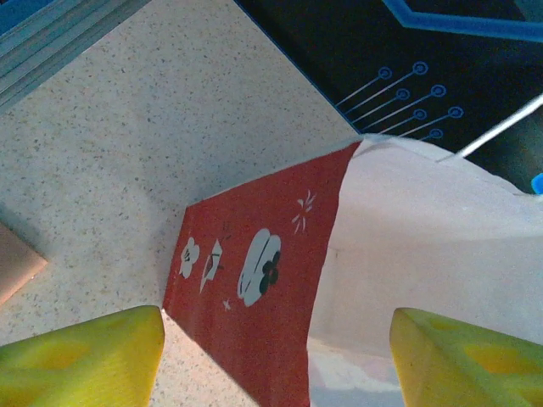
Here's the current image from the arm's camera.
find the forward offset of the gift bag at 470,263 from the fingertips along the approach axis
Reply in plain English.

The fingertips would come level with the gift bag at 470,263 after a forward move of 6.3 inches.

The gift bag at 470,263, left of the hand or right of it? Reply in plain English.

Relative to my fingers, the gift bag at 470,263 is on my right.

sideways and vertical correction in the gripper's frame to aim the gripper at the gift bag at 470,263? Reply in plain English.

To center the gift bag at 470,263 on the tool axis, the gripper moves 6.5 inches right and 3.9 inches down.

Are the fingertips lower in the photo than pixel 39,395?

No.

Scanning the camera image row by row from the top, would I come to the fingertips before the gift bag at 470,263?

No.

